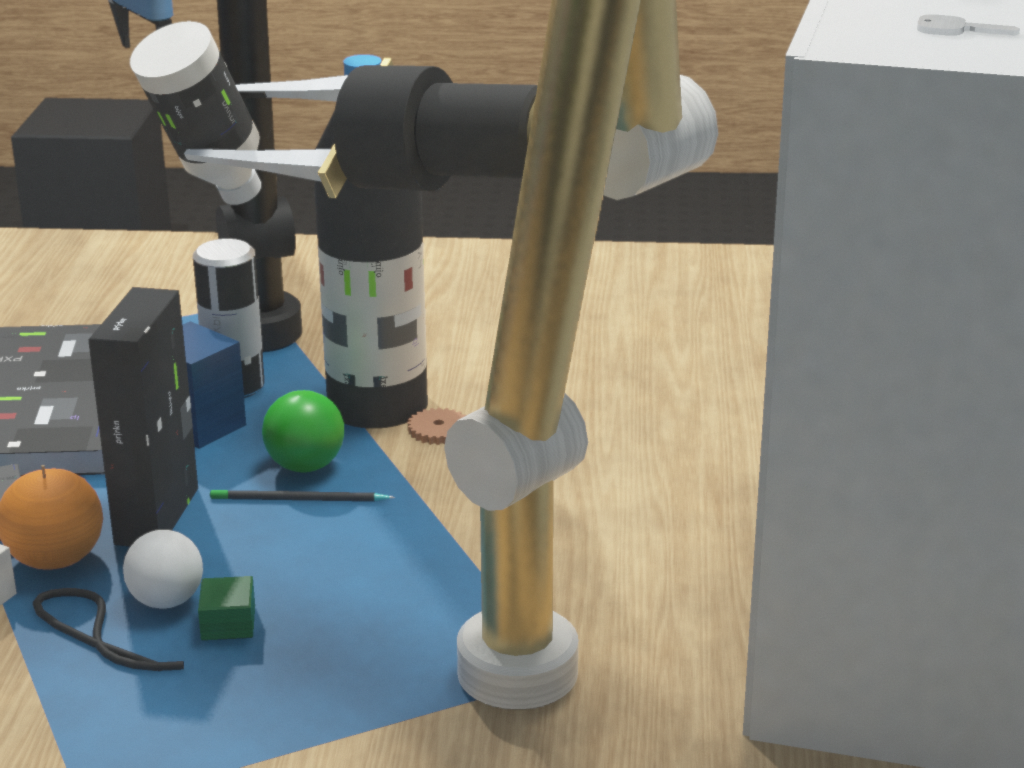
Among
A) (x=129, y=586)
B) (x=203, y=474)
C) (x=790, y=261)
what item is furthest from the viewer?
(x=203, y=474)

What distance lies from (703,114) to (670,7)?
0.118 m

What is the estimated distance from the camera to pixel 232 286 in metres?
1.607

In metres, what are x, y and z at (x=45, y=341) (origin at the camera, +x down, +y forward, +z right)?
(-0.038, 1.713, -0.422)

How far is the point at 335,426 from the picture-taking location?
1.524m

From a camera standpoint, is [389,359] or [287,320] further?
[287,320]

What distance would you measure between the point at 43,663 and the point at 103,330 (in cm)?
24.4

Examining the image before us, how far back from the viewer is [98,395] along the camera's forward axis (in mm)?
1391

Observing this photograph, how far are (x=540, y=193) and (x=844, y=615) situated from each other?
0.330 meters

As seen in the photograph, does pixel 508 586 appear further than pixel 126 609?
No

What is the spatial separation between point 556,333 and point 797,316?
0.479ft

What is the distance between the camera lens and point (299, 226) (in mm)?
3833

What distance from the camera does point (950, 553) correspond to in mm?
1138

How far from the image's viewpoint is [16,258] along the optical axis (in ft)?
6.348

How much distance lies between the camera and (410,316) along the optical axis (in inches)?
62.23

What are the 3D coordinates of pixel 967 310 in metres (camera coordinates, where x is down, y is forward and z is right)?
(-0.041, 1.065, 0.256)

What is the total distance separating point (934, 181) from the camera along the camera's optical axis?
3.397ft
